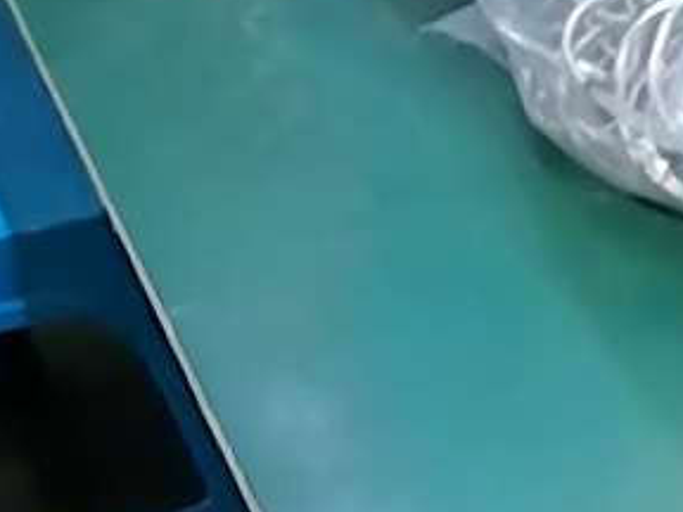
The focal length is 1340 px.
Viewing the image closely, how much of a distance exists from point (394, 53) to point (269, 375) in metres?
0.149

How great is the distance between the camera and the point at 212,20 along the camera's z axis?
55.4cm

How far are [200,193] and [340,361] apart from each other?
0.310 ft

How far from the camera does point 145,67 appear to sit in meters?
0.539

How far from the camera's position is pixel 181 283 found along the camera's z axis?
45.1 centimetres

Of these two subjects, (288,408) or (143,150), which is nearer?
(288,408)

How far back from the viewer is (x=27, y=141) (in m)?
0.968

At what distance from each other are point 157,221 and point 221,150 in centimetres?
4.1

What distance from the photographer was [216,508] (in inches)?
41.33

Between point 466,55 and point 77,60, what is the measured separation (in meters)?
0.152

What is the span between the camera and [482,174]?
1.529 ft

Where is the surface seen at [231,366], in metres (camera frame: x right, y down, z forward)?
(-0.033, 0.035, 0.430)

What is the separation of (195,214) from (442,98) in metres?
0.098

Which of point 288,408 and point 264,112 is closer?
point 288,408

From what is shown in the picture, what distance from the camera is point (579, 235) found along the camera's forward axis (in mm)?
442

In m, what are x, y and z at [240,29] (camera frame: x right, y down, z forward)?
(-0.038, -0.090, 0.551)

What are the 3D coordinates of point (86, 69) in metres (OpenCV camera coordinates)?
(-0.095, -0.071, 0.541)

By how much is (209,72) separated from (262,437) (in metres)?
0.178

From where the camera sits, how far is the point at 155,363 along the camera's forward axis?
3.214ft

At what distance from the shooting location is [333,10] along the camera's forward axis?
0.548 m
